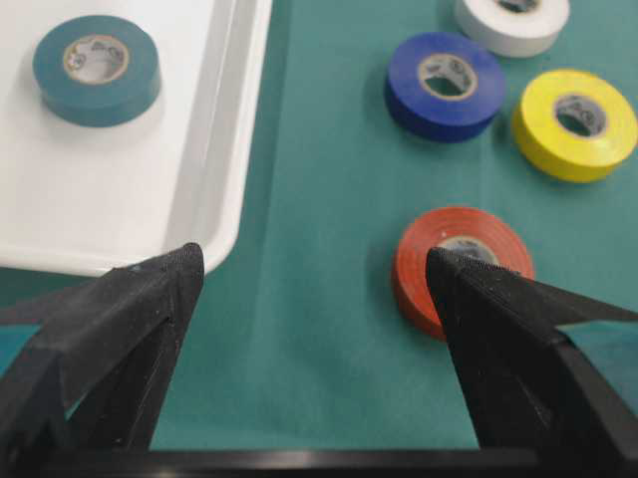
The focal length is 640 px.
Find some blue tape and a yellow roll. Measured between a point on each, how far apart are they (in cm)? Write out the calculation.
Blue tape: at (444, 119), depth ≈ 37.7 cm
Yellow roll: at (565, 95), depth ≈ 39.5 cm
Offset across the image ≈ 8.2 cm
Depth offset = 39.5 − 37.7 = 1.8 cm
Total distance = √(offset across the image² + depth offset²) = √(8.2² + 1.8²) = 8.4 cm
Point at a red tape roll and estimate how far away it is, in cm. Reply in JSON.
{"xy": [469, 231], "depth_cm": 34.2}
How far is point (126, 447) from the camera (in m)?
0.12
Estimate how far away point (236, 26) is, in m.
0.40
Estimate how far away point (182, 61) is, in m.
0.40
